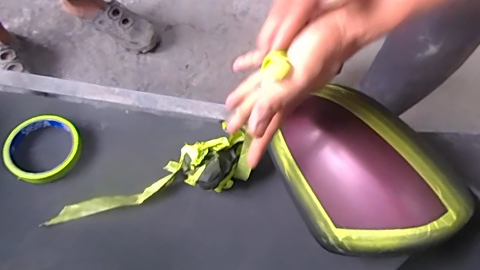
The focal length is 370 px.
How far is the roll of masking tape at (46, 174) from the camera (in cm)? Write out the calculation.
Endpoints: (2, 148), (81, 148)
Physical size ~ 10.3 cm
Size in the image = 81 - 2 = 79 px
Depth = focal length * physical size / size in the image = 370 * 10.3 / 79 = 48.2 cm
